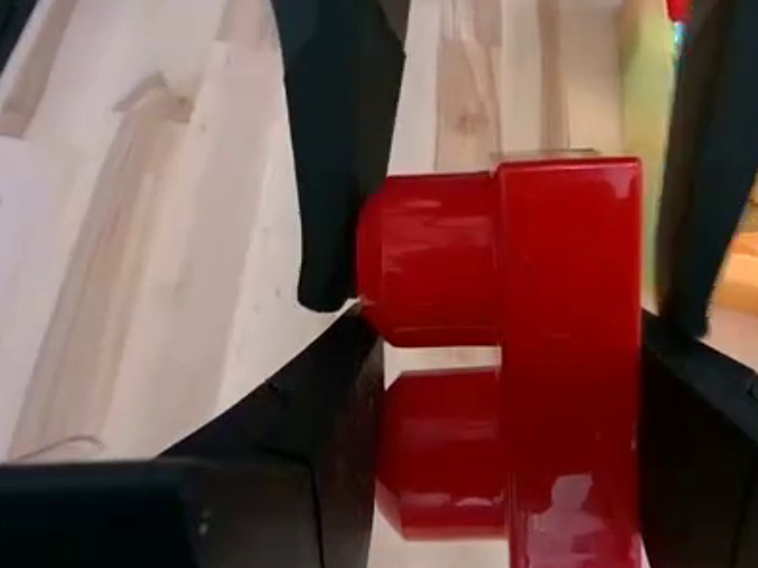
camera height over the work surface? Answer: Approximately 29.4 centimetres.
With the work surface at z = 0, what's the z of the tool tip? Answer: Approximately 19.4 centimetres.
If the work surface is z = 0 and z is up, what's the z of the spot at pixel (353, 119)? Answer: Approximately 22.0 centimetres.
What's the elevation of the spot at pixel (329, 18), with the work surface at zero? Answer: Approximately 22.6 centimetres.
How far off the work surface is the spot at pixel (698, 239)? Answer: Approximately 22.6 centimetres.
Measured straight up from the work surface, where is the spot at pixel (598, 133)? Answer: Approximately 0.0 centimetres.
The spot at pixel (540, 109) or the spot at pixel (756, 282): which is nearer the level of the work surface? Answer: The spot at pixel (540, 109).
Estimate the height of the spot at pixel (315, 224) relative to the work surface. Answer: Approximately 21.0 centimetres.
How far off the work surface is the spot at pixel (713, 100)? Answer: Approximately 23.7 centimetres.
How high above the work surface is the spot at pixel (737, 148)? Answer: Approximately 23.4 centimetres.
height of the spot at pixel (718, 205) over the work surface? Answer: Approximately 23.0 centimetres.
